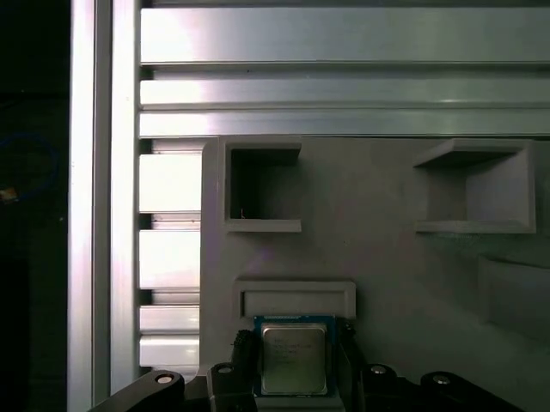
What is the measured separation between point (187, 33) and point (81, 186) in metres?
0.100

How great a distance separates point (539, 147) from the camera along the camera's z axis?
176mm

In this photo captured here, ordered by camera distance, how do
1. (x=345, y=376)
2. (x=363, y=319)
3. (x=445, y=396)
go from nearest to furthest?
(x=445, y=396), (x=345, y=376), (x=363, y=319)

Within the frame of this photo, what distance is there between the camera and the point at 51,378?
101.7 cm

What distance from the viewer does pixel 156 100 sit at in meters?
0.184

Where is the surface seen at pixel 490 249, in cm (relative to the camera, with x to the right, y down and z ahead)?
(11.1, 2.0, 17.3)

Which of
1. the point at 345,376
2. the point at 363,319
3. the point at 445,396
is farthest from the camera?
the point at 363,319

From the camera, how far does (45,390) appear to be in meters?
1.016

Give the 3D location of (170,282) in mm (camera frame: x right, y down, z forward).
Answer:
(-55, 38, 180)

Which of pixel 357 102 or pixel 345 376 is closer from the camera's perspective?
pixel 345 376

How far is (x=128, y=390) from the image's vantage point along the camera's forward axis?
0.294 ft

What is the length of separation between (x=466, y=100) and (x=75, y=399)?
26.3 centimetres

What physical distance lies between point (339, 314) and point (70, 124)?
0.171 m

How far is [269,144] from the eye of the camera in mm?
138

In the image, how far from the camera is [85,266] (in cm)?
17.8

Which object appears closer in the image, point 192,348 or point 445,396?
point 445,396

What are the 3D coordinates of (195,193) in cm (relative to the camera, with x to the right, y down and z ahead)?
(-4.1, -0.9, 18.1)

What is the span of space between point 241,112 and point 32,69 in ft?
3.982

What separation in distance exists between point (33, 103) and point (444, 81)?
1.244 meters

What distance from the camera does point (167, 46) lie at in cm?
18.3

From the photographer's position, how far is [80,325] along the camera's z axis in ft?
0.583

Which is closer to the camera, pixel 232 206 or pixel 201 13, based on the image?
pixel 232 206

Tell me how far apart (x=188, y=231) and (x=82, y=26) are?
126 mm
